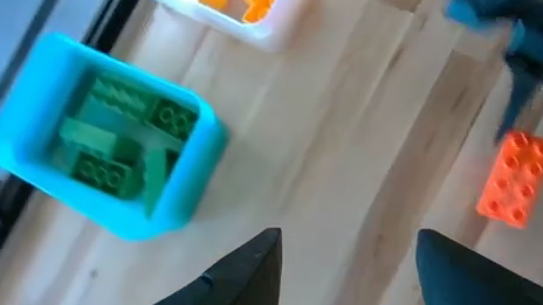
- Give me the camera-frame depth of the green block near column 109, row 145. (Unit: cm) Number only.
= 34.5
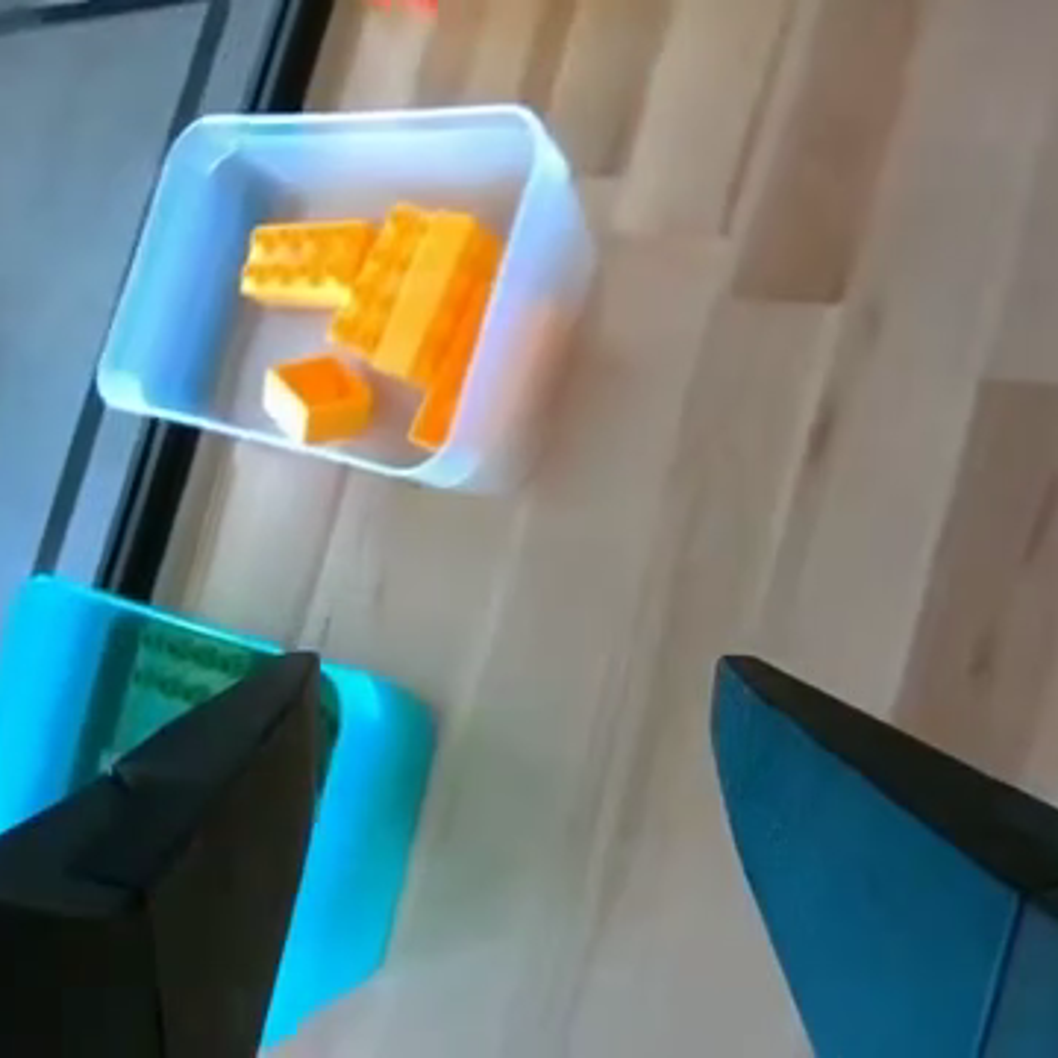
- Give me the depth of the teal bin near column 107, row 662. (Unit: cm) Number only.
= 43.8
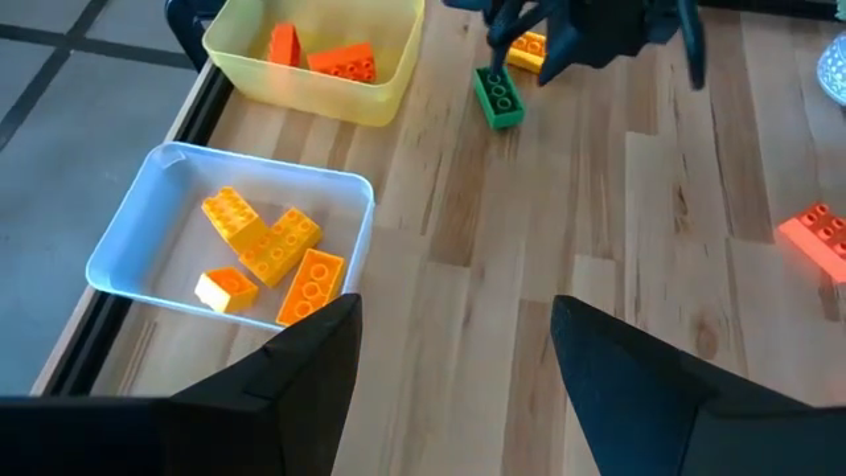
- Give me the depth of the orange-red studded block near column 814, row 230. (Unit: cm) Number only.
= 36.8
